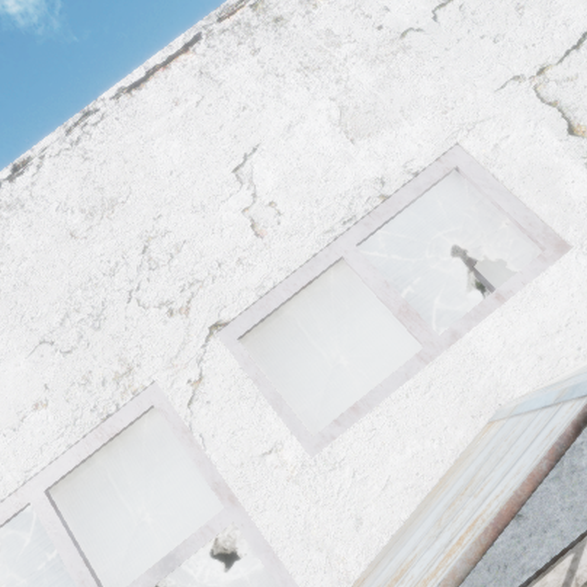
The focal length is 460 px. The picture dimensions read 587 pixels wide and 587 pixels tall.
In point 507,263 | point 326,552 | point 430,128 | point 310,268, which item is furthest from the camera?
point 507,263

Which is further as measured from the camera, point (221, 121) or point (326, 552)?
point (221, 121)

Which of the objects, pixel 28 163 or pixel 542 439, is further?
pixel 28 163

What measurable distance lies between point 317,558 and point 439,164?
344 cm

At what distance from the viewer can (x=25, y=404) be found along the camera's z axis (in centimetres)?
394

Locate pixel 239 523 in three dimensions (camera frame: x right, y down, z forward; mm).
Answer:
(-428, 1805, 3426)

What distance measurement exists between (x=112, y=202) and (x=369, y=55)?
9.21 feet

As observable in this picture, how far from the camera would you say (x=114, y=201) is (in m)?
4.54

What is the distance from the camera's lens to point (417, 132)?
14.4ft

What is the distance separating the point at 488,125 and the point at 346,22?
1763mm

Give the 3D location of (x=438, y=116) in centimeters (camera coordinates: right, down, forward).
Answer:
(129, -154, 442)

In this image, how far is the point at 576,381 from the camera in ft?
7.48

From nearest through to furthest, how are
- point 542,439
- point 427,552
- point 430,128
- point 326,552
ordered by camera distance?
point 542,439, point 427,552, point 326,552, point 430,128

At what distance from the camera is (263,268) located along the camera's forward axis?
13.5ft

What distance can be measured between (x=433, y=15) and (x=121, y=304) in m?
4.00

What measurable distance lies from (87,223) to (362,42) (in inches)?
123

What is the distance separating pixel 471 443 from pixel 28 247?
169 inches

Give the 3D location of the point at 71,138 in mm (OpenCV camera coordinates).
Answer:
(-2223, -1513, 4853)

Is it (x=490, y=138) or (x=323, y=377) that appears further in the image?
(x=323, y=377)

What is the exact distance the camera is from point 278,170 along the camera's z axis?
443 centimetres

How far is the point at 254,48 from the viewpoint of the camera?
4.94 metres

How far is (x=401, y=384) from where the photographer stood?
3.66 meters

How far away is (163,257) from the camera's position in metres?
4.27
